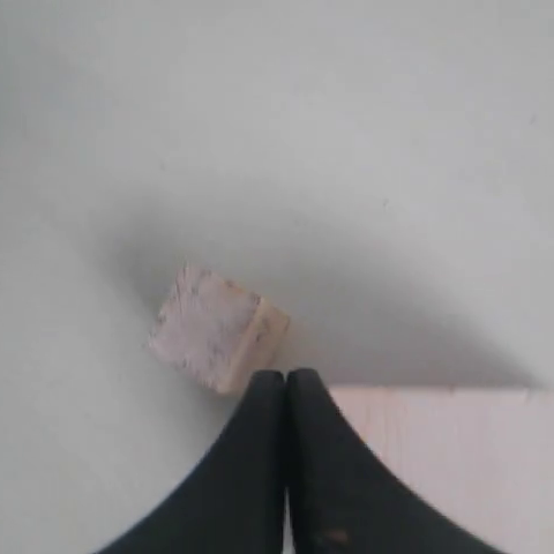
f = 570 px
Give me the width of the medium pale wood cube located at x=219, y=334, please.

5.4cm

i need the depth for the medium pale wood cube located at x=219, y=334

22.3cm

